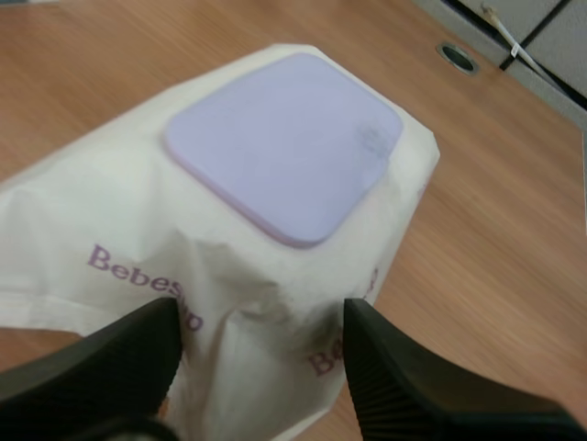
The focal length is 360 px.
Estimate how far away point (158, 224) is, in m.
0.106
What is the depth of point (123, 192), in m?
0.108
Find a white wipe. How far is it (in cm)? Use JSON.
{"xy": [111, 229], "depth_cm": 10.7}
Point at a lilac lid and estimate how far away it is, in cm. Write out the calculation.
Pixel: (292, 141)
Edge pixels: (224, 86), (361, 198)
Apparent size = sqrt((361 - 224)^2 + (198 - 86)^2) = 177 px
Physical size ≈ 6.7 cm
Distance from the camera = focal length * physical size / apparent size = 360 * 6.7 / 177 = 13.6 cm
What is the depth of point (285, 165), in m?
0.126
